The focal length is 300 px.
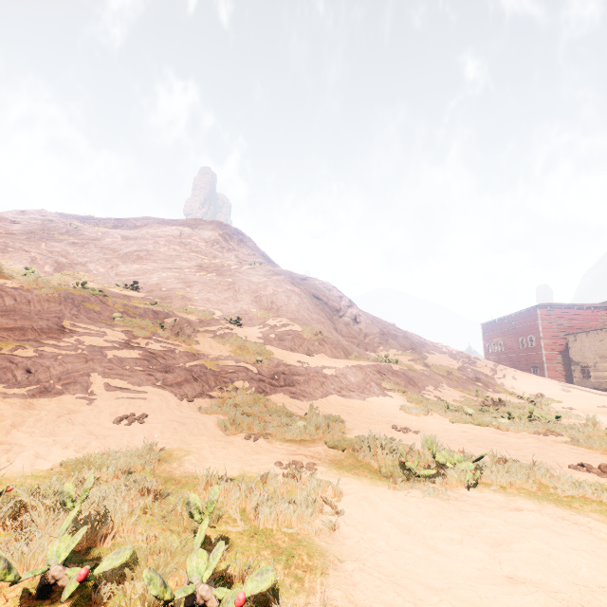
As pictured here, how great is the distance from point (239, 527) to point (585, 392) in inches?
1218

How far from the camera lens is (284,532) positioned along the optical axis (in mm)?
2377

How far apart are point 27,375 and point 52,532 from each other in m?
6.02

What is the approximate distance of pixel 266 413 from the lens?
274 inches

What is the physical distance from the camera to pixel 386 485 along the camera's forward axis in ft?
11.6

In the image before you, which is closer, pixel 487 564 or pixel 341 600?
pixel 341 600

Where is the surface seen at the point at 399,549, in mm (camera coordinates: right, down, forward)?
(720, 1842, 2271)

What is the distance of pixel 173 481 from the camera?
11.0 feet

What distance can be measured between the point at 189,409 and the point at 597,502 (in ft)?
22.3

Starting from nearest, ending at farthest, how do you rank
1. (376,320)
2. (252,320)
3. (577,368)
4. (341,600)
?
(341,600) → (252,320) → (376,320) → (577,368)

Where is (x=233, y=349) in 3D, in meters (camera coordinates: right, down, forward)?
(-2.56, 1.69, 11.15)

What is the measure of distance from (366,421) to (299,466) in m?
4.06

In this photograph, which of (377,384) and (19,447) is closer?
(19,447)

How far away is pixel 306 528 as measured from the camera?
2412 millimetres

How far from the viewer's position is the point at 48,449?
415 cm

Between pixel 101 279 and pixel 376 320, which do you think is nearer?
pixel 101 279

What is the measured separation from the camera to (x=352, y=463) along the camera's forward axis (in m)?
4.33

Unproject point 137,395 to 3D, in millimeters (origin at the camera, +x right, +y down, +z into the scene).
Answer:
(-3792, 2119, 6953)

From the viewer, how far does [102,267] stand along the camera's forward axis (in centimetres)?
2053

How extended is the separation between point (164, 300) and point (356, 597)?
1644 cm

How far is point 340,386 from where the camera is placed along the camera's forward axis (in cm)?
1077

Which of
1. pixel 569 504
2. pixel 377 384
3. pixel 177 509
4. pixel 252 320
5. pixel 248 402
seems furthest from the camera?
pixel 252 320

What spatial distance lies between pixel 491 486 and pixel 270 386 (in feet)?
21.6
